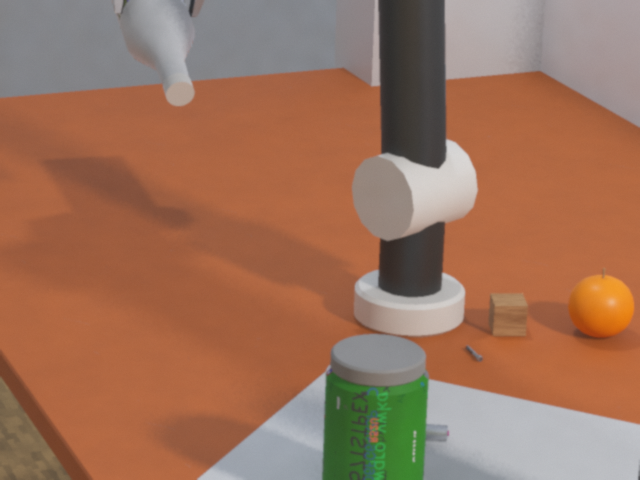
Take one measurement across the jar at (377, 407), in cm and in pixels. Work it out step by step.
Actual span ≈ 8.2 cm
Edges: (325, 406), (426, 409)
Span in pixels = √((426 - 325)² + (409 - 406)²) = 101 px
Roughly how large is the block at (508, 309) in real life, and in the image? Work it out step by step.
Actual span ≈ 4.3 cm
Edges: (508, 293), (508, 335)
Span in pixels = 335 - 293 = 42 px
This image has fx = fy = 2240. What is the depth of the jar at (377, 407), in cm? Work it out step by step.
Distance from the camera = focal length × actual span / span in pixels = 2240 × 8.2 / 101 = 181.9 cm
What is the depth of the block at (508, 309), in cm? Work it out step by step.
Distance from the camera = focal length × actual span / span in pixels = 2240 × 4.3 / 42 = 229.3 cm
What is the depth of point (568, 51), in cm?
303.8
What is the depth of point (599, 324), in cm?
219.8
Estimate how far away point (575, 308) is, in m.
2.208
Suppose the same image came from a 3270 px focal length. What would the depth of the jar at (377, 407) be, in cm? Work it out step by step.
Distance from the camera = focal length × actual span / span in pixels = 3270 × 8.2 / 101 = 265.5 cm
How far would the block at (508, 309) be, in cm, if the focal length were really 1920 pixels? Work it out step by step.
Distance from the camera = focal length × actual span / span in pixels = 1920 × 4.3 / 42 = 196.6 cm
